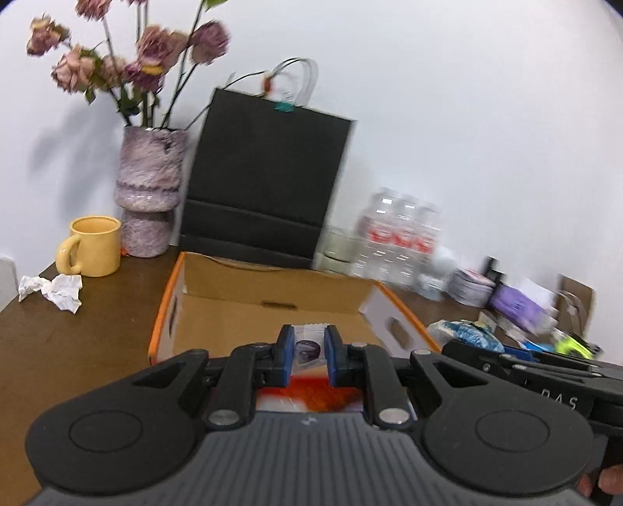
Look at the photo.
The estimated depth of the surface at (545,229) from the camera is eighty centimetres.
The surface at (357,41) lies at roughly forty-nine centimetres from the camera.
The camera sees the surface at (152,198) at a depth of forty-four centimetres.
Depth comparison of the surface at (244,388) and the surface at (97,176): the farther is the surface at (97,176).
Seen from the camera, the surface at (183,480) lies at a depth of four centimetres.
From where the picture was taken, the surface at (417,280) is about seventy-two centimetres away.
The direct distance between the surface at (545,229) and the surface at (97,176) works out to one hundred thirty-six centimetres.
